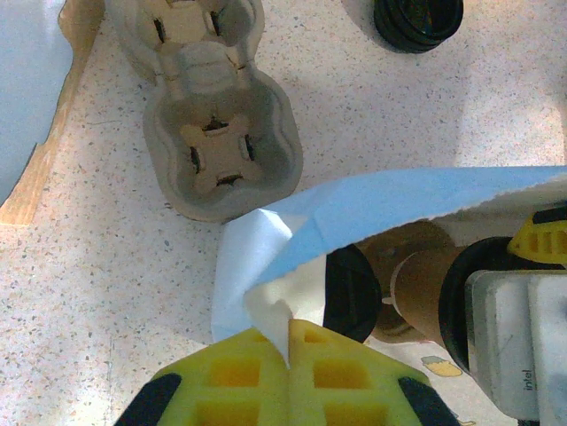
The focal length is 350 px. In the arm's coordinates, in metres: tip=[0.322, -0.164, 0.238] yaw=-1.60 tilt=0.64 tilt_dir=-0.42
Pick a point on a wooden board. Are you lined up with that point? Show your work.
Wooden board: at (81, 15)
Going straight down, the gripper lands at: (220, 278)
Error right in the image ≈ -0.115 m
Error up in the image ≈ 0.203 m
Image right, in the arm's axes = (cos(yaw), sin(yaw)) = (cos(-1.60), sin(-1.60)) = (-0.029, -1.000)
Image up, in the arm's axes = (-sin(yaw), cos(yaw)) = (1.000, -0.029)
Move = error right × image right + error up × image up = -0.115 × (-0.029, -1.000) + 0.203 × (1.000, -0.029) = (0.206, 0.109) m
New position = tip + move = (0.322, -0.164) + (0.206, 0.109) = (0.528, -0.055) m
Length of the move = √(0.206² + 0.109²) = 0.233 m
Lined up (within 0.02 m)? 0.233 ≥ 0.02, so no
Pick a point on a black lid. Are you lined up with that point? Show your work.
Black lid: at (353, 295)
Going straight down, the gripper lands at: (220, 278)
Error right in the image ≈ 0.077 m
Error up in the image ≈ -0.004 m
Image right, in the arm's axes = (cos(yaw), sin(yaw)) = (cos(-1.60), sin(-1.60)) = (-0.029, -1.000)
Image up, in the arm's axes = (-sin(yaw), cos(yaw)) = (1.000, -0.029)
Move = error right × image right + error up × image up = 0.077 × (-0.029, -1.000) + (-0.004) × (1.000, -0.029) = (-0.006, -0.077) m
New position = tip + move = (0.322, -0.164) + (-0.006, -0.077) = (0.316, -0.241) m
Length of the move = √((-0.006)² + (-0.077)²) = 0.077 m
Lined up (within 0.02 m)? 0.077 ≥ 0.02, so no
